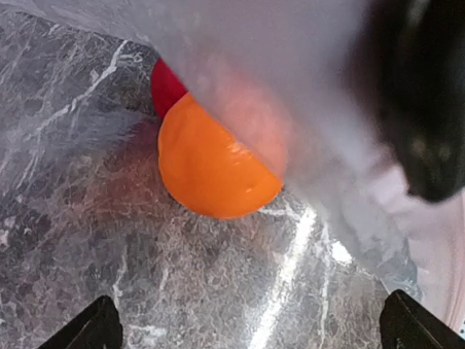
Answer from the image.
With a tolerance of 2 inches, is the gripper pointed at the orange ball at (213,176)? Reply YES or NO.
YES
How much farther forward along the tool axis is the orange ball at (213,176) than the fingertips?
8.4 centimeters
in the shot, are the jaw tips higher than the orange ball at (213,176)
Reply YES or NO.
NO
